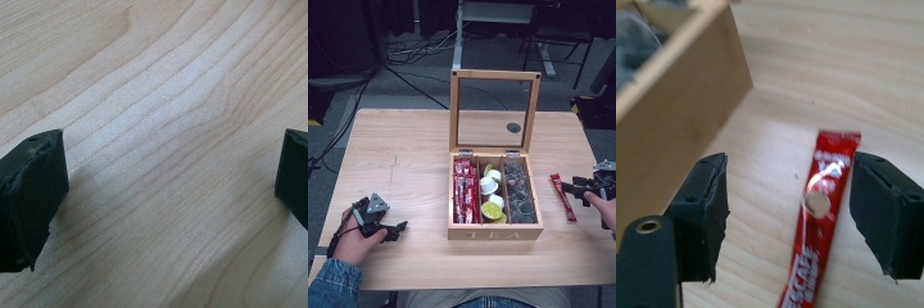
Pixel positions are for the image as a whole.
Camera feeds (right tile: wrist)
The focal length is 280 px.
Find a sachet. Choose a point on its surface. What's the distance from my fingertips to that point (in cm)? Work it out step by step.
Where the fingertips would meet: pixel (787, 170), depth ≈ 11.2 cm
Sachet: pixel (819, 217), depth ≈ 15.4 cm
Forward = object depth − fingertip depth = 15.4 − 11.2 = 4.2 cm
Right of the fingertips ≈ 2.1 cm
Down from the fingertips ≈ 2.9 cm
Straight-line distance = √(forward² + right² + down²) = √(4.2² + 2.1² + 2.9²) = 5.5 cm
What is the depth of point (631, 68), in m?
0.178
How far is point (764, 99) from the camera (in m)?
0.226
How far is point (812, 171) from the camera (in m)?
0.171
